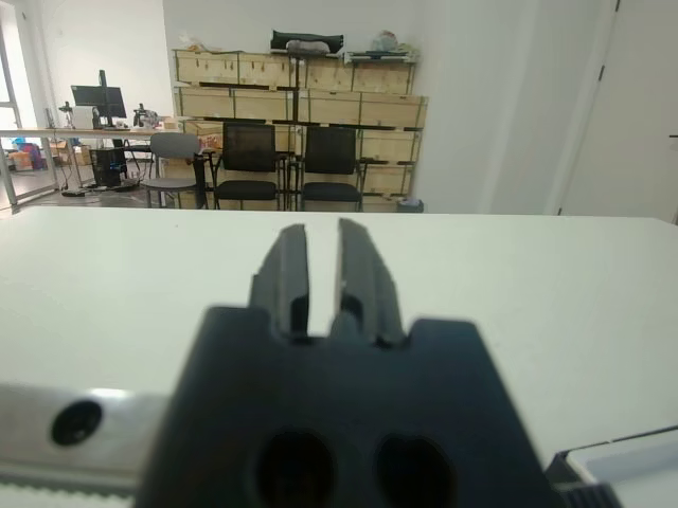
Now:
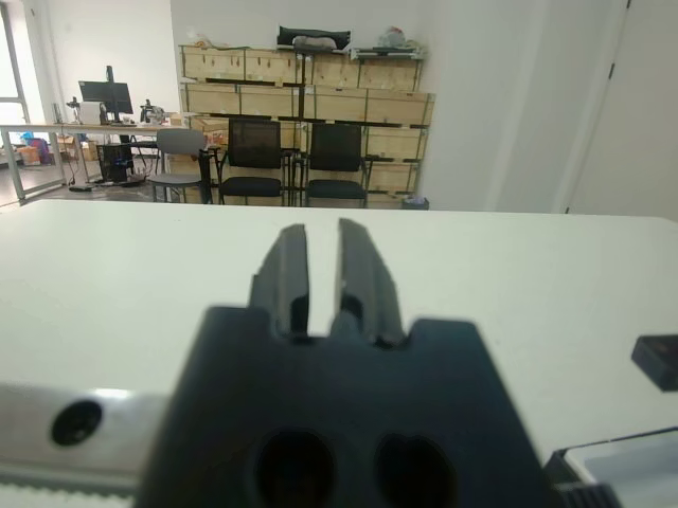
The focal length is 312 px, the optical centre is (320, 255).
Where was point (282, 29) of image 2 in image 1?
[275, 33]
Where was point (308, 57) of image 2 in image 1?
[302, 61]
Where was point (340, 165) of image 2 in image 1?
[335, 168]
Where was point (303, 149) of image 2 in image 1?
[298, 152]
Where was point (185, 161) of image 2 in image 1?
[180, 165]
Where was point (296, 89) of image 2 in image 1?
[290, 93]
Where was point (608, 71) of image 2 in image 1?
[598, 73]
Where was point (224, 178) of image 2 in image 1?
[218, 182]
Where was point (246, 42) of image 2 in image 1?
[239, 47]
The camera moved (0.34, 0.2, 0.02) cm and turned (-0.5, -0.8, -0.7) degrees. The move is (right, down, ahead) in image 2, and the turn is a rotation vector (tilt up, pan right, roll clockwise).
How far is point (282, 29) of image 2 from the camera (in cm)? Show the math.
In image 1: (275, 33)
Lens distortion: small
Corrected for the turn = (275, 33) rotated by (0.5, 0.8, 0.7) degrees = (282, 29)
Disparity in x = 282 - 282 = 0 px, too small to triangulate
Estimated depth ≈ 228.5 cm
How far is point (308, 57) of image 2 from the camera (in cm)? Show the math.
In image 1: (302, 61)
Lens distortion: small
Corrected for the turn = (302, 61) rotated by (0.5, 0.8, 0.7) degrees = (309, 57)
Disparity in x = 309 - 308 = 1 px, too small to triangulate
Estimated depth ≈ 232.6 cm
